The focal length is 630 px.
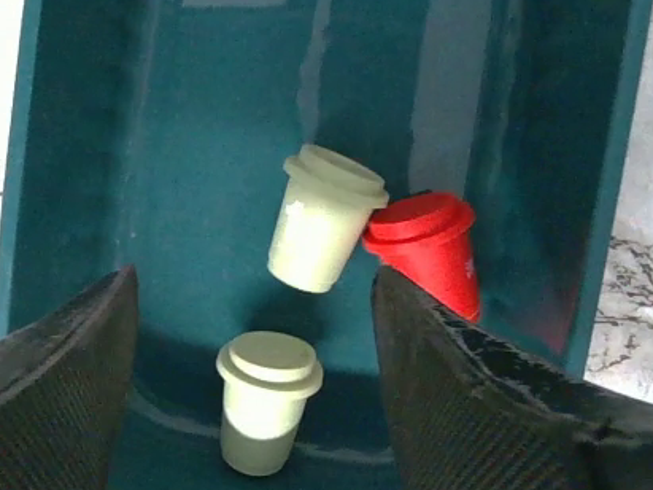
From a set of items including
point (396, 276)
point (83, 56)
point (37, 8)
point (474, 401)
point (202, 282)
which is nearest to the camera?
point (474, 401)

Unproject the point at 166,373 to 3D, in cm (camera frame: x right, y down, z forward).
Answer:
(-6.2, 4.9, 23.7)

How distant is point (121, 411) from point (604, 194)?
13.0 cm

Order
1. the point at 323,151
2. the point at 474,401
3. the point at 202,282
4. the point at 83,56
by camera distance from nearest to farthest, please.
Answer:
the point at 474,401 < the point at 83,56 < the point at 323,151 < the point at 202,282

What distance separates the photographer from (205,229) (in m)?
0.232

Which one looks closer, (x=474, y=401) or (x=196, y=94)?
(x=474, y=401)

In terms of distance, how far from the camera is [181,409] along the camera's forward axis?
0.238 meters

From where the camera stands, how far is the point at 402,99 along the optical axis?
0.226 metres

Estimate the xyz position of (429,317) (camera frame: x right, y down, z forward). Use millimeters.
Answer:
(18, 13, 112)

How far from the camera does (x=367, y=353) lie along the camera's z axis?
23.8cm

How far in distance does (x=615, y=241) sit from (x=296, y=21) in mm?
140

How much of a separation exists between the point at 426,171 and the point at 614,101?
0.074 metres

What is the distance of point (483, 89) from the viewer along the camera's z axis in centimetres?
22.5

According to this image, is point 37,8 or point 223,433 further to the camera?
point 223,433

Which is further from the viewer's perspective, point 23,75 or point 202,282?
point 202,282

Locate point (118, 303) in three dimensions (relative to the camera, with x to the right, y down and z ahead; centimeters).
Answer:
(-4.3, 1.2, 12.5)

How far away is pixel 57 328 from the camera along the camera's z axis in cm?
10.0

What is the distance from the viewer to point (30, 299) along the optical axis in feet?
0.599

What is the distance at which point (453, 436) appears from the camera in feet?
0.299

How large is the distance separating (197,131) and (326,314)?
0.083 meters

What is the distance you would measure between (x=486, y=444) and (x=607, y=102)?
4.76 inches

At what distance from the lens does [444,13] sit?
0.222 metres

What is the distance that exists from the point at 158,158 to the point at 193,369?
3.21 inches
